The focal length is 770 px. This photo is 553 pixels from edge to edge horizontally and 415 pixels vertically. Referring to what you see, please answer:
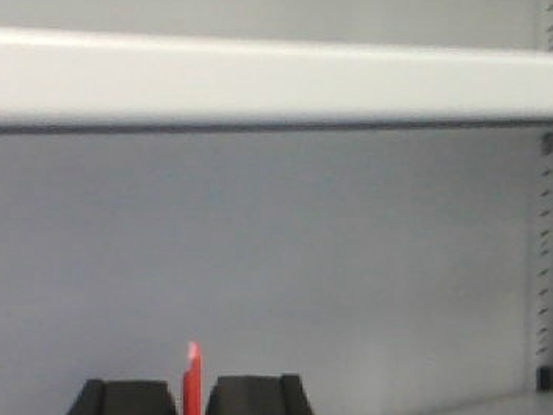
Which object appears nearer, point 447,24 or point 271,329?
point 271,329

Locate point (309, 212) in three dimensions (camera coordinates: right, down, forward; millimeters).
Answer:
(27, 4, 648)

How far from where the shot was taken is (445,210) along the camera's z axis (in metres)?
0.731

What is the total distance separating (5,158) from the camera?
50.8cm

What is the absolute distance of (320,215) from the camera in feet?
2.147

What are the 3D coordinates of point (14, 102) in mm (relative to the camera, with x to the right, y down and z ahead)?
(-55, -22, 160)

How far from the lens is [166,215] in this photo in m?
0.576

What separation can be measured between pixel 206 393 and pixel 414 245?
24.4 cm

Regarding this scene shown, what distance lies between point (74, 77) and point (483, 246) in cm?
64.3

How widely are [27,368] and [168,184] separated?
169 mm

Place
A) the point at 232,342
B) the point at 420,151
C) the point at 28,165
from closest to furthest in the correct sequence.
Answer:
the point at 28,165
the point at 232,342
the point at 420,151

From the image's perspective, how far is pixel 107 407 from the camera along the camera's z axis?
0.106 metres

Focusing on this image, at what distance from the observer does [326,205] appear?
0.658 meters

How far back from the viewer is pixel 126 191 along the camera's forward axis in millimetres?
558

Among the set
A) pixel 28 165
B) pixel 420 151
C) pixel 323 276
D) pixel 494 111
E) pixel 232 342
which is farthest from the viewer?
pixel 420 151

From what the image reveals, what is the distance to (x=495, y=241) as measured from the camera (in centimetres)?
76.8

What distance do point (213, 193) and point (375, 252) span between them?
0.560 feet

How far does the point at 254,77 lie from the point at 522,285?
65.7cm

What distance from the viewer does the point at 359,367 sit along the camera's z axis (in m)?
0.688

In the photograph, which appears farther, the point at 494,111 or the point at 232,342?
the point at 232,342

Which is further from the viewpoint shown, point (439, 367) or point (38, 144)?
point (439, 367)

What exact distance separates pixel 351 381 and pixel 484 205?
21.4 cm

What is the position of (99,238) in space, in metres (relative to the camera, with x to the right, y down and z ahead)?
(-0.128, 0.023, 0.548)
